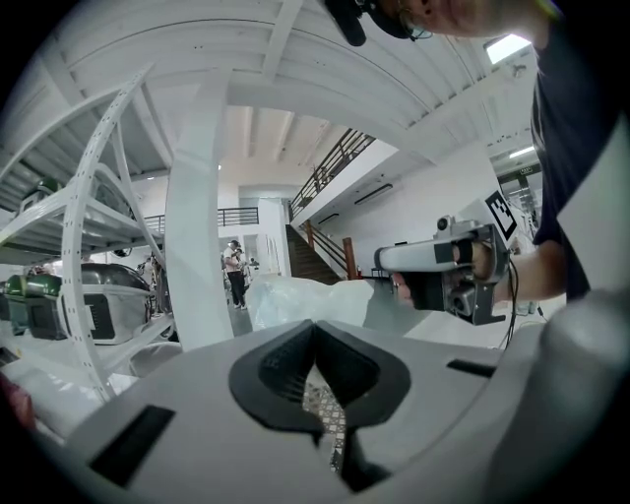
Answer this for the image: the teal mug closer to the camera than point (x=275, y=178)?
can't see any teal mug
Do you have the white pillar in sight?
yes
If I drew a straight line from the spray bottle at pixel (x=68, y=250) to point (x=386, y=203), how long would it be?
not visible
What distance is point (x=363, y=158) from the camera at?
about 8.0 feet
